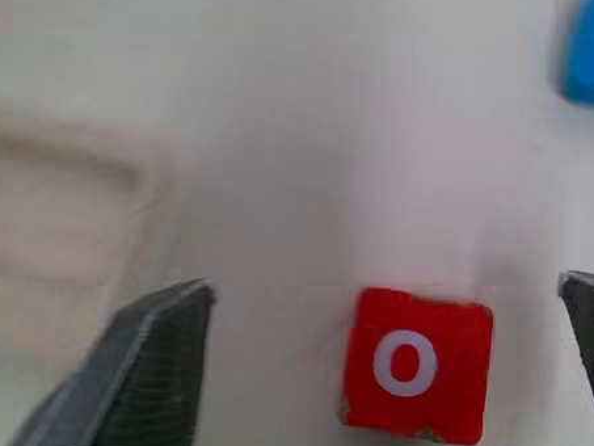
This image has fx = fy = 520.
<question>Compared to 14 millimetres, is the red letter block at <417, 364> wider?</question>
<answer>yep</answer>
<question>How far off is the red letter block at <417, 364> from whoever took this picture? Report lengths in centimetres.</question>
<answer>approx. 11.1 centimetres</answer>
